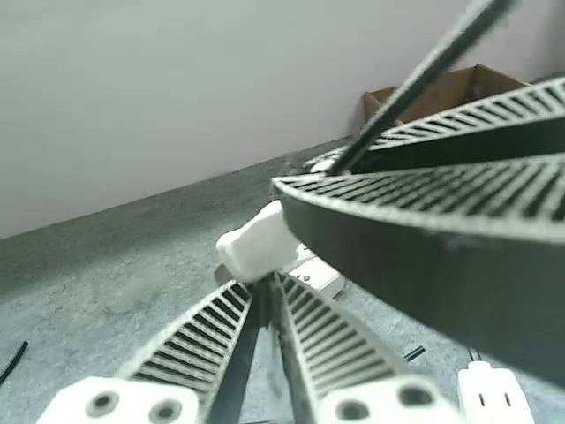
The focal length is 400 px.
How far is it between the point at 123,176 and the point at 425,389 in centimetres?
44.7

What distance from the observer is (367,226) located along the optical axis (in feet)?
0.201

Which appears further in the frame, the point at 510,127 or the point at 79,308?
the point at 79,308

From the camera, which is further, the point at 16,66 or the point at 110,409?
the point at 16,66

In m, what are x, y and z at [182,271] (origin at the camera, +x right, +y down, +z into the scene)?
(-0.089, 0.053, 0.355)

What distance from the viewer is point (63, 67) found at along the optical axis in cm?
39.3

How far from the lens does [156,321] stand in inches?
12.20

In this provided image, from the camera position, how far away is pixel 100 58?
0.397m

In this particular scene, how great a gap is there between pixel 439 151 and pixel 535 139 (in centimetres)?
1.8

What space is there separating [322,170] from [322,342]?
41 millimetres

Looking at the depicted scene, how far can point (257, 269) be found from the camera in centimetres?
11.6

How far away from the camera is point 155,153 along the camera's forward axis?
458 mm

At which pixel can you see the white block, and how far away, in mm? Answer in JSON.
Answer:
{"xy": [254, 248], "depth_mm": 112}

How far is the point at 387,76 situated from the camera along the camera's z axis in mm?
484

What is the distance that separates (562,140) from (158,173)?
444 mm

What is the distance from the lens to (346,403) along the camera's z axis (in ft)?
0.234

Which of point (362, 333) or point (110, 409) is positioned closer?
point (110, 409)

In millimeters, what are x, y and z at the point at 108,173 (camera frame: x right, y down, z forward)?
(-199, -44, 455)
